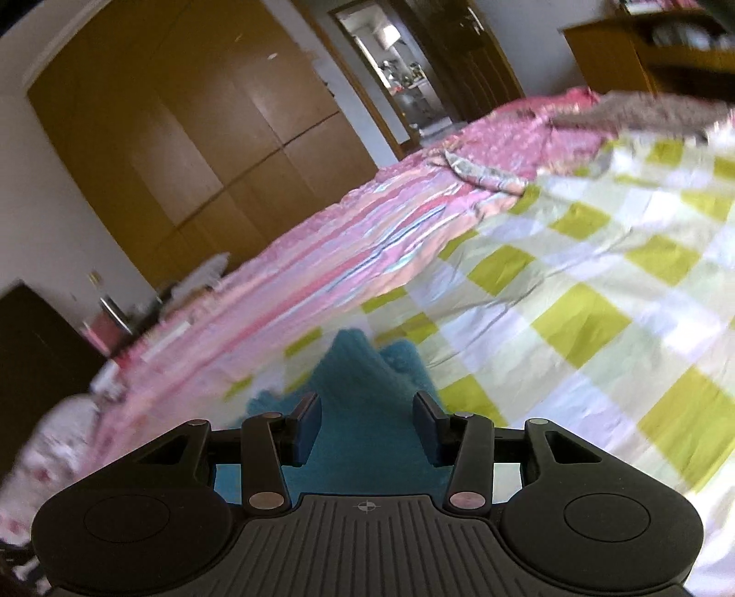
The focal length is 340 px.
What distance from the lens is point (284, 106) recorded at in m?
1.74

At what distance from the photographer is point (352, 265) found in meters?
0.55

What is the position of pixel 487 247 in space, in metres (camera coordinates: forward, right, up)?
(0.346, 0.129, 0.076)

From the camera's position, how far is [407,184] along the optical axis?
726 millimetres

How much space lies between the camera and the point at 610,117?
0.45 meters

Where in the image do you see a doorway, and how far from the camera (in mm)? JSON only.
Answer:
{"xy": [400, 78], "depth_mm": 4182}

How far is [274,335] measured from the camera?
0.50 meters

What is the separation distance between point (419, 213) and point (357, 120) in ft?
6.17

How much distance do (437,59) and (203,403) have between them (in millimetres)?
3197

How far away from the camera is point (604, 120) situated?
449mm

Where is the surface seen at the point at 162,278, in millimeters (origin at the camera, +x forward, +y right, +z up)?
(2038, -1390, 271)

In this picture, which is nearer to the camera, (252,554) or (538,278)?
(252,554)

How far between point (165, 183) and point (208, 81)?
0.70 metres

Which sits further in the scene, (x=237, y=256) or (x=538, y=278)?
(x=237, y=256)

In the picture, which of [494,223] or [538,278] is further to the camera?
[494,223]

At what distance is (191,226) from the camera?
1.94 metres

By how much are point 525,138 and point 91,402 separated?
4.039ft

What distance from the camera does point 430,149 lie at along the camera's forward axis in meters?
0.95
